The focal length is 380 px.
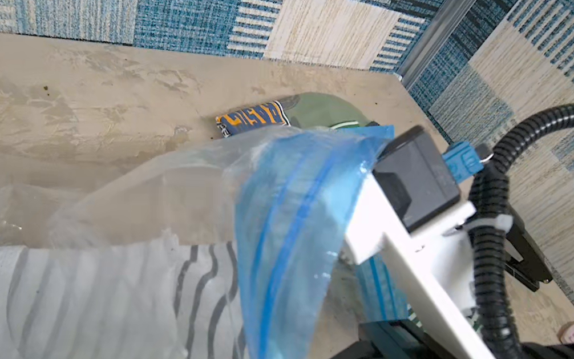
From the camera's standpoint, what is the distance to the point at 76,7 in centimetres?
45.9

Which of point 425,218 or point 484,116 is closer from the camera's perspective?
point 425,218

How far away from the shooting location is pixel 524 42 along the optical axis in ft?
2.192

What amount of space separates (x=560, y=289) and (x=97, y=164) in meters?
0.686

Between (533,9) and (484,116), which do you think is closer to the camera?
(533,9)

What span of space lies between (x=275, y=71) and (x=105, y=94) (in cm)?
26.8

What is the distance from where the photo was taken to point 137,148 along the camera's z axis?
1.323ft

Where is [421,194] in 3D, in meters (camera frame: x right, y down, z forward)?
(0.046, 0.006, 0.134)

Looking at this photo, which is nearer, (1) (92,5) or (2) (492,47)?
(1) (92,5)

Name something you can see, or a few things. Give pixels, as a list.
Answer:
- blue zip strip [281, 262]

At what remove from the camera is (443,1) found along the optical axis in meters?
0.746

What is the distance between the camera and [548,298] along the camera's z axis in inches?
21.84

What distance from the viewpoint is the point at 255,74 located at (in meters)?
0.593

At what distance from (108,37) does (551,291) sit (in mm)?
705

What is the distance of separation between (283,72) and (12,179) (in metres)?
0.409

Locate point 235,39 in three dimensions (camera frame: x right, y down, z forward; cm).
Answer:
(-7.9, -19.1, 59.8)

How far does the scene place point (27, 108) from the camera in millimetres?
375

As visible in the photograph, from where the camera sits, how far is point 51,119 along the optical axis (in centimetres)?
37.8
